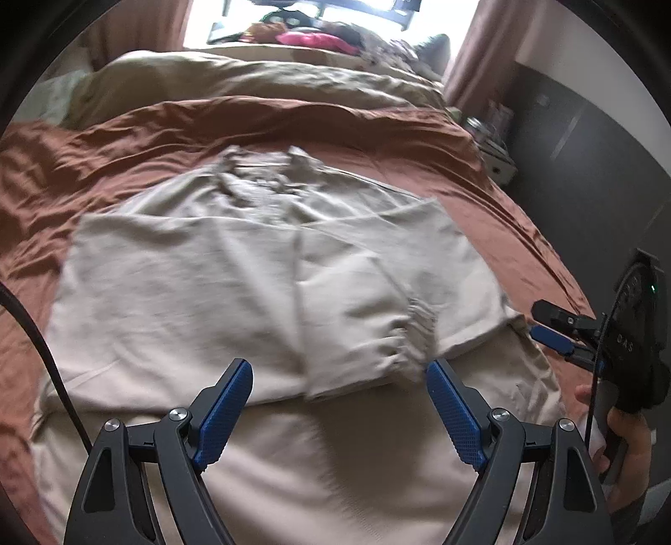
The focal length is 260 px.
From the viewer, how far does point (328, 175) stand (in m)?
0.427

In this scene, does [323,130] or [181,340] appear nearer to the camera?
[181,340]

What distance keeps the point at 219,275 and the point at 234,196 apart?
151 millimetres

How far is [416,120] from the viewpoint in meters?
0.591

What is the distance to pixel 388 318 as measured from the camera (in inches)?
10.12

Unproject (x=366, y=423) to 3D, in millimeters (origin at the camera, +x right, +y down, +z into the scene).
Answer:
(28, 121, 212)

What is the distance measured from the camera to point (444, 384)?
97mm

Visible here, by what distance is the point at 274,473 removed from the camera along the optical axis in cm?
17.0

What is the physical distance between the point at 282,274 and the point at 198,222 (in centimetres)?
14.1

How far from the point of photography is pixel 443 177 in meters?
0.579

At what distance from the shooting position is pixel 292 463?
0.180m

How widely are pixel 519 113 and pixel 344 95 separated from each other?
1426mm

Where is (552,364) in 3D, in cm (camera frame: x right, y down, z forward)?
(36.2, 12.3, 30.5)

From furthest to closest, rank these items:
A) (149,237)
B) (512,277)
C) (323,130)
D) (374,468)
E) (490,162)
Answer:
1. (490,162)
2. (323,130)
3. (512,277)
4. (149,237)
5. (374,468)

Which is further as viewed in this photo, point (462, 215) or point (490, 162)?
point (490, 162)

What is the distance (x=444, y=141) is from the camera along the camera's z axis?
600mm

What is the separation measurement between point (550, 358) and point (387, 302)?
324mm

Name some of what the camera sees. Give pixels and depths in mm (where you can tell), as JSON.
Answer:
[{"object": "gathered cuff", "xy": [409, 330]}, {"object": "tan duvet", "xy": [235, 79], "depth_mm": 568}, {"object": "beige garment", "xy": [235, 268], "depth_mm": 265}, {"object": "rust-brown bedsheet", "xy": [84, 167]}, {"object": "crumpled collar", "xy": [260, 172], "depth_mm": 406}]
